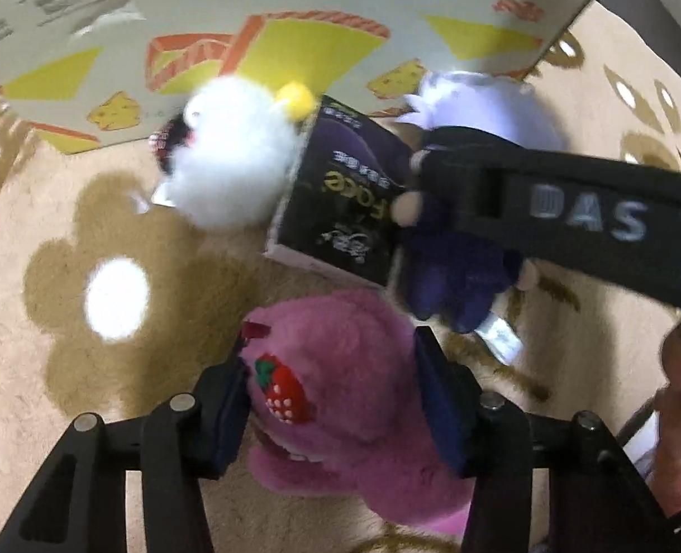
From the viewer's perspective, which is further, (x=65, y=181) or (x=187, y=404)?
(x=65, y=181)

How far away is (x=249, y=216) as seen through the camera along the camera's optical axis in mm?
113

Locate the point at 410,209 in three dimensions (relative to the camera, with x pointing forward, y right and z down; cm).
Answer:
(11.4, 2.4, -2.3)

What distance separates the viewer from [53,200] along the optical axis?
119mm

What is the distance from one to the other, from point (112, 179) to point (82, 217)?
22mm

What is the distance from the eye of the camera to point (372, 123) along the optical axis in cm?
12.5

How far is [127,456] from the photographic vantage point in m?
0.06

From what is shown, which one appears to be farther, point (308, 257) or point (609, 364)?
point (609, 364)

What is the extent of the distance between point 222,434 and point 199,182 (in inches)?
3.04

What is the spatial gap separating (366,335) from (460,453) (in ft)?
0.15

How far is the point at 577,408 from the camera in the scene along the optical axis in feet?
0.42

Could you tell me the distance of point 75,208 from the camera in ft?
0.40

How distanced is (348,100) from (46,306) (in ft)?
0.54

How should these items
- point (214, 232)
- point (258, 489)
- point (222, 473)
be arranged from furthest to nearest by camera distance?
point (214, 232), point (258, 489), point (222, 473)

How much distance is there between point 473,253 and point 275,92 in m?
0.10

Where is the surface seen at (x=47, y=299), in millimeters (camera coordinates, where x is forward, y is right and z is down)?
(108, -125, 13)

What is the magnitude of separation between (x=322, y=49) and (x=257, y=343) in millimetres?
104

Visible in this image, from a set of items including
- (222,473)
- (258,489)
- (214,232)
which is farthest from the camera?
(214,232)

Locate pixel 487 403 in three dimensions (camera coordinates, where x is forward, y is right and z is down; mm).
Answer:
(77, 37, 32)

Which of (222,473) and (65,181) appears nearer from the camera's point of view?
(222,473)

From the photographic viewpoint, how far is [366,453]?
0.322 ft

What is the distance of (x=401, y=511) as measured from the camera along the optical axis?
0.293 ft

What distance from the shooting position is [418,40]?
104 mm
